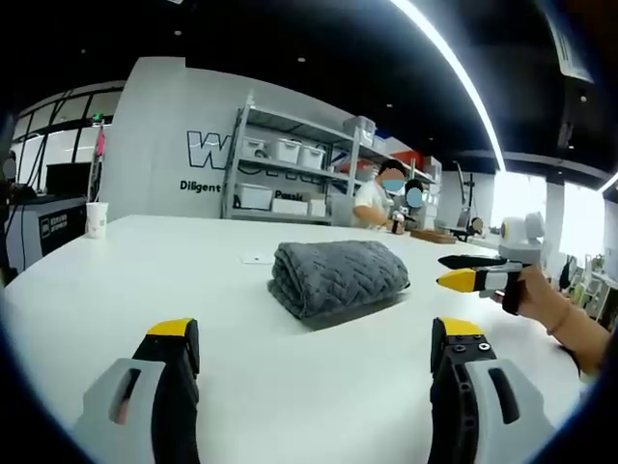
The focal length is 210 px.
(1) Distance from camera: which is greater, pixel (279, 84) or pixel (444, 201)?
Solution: Pixel (444, 201).
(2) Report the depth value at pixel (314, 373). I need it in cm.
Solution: Around 14 cm.
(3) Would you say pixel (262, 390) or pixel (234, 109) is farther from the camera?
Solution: Pixel (234, 109).
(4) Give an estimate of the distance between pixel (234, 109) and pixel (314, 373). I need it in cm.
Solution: Around 291 cm.
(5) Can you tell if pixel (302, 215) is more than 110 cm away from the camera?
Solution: Yes.
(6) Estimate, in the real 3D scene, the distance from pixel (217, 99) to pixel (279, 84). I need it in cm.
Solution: Around 96 cm.
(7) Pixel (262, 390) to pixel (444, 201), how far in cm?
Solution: Around 661 cm.
